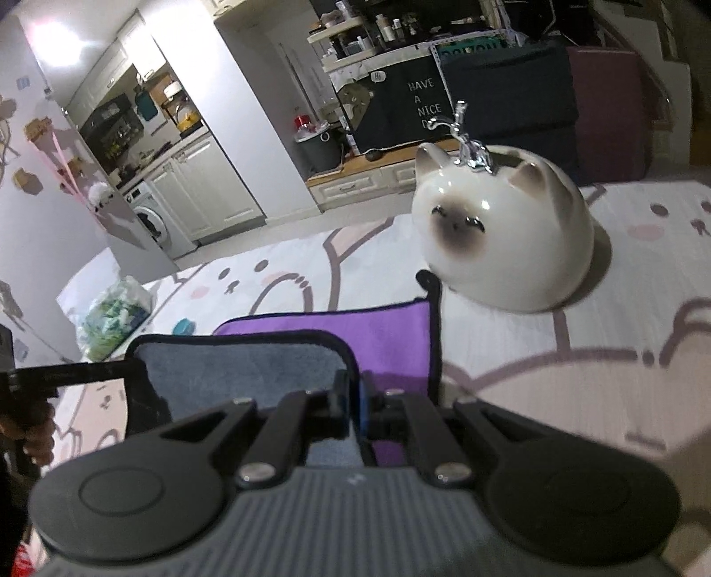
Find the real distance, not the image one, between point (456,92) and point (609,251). Around 27.6 inches.
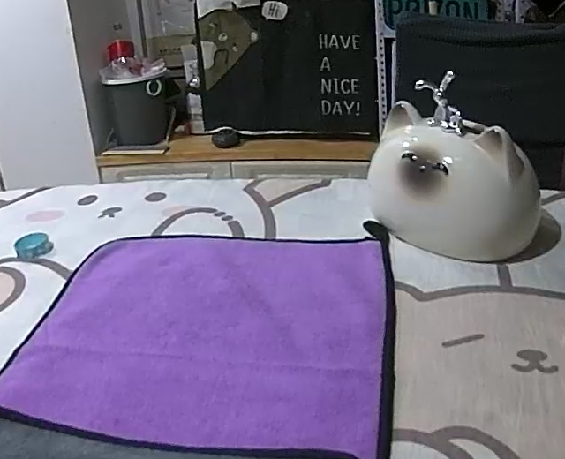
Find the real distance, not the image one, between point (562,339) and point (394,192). Around 8.1 inches.
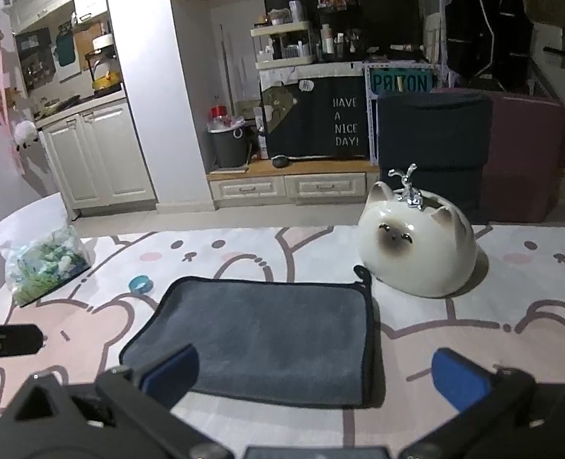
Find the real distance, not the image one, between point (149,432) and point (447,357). Around 3.9 inches.
